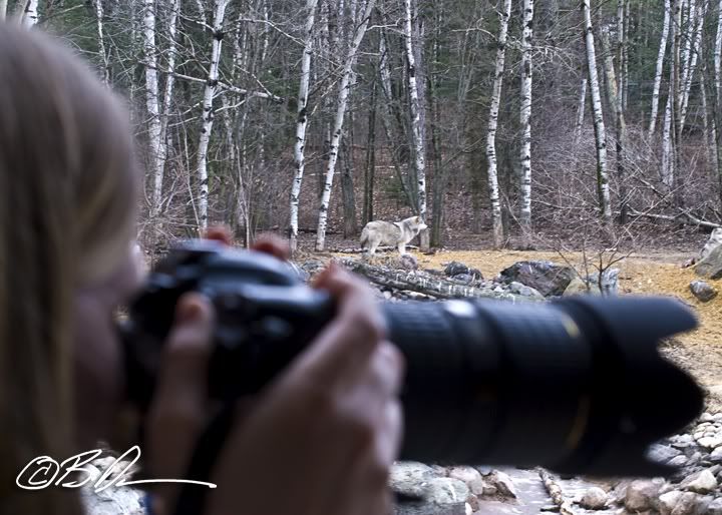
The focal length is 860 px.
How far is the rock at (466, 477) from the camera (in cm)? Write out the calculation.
Edges: (452, 468), (482, 481)
True span ≈ 21.8 cm
Span in the image = sqrt((482 - 452)^2 + (481 - 468)^2) = 33 px
Depth = focal length * true span / span in the image = 860 * 21.8 / 33 = 568.1 cm
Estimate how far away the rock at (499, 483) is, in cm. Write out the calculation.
Edges: (491, 472), (515, 499)
True span ≈ 23.7 cm
Span in the image = sqrt((515 - 491)^2 + (499 - 472)^2) = 36 px
Depth = focal length * true span / span in the image = 860 * 23.7 / 36 = 566.2 cm
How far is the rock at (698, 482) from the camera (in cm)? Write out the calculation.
Edges: (680, 488), (714, 474)
True span ≈ 21.6 cm
Span in the image = sqrt((714 - 680)^2 + (488 - 474)^2) = 37 px
Depth = focal length * true span / span in the image = 860 * 21.6 / 37 = 502.1 cm
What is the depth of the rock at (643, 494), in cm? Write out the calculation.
Edges: (624, 496), (658, 496)
True span ≈ 20.7 cm
Span in the image = 658 - 624 = 34 px
Depth = focal length * true span / span in the image = 860 * 20.7 / 34 = 523.6 cm
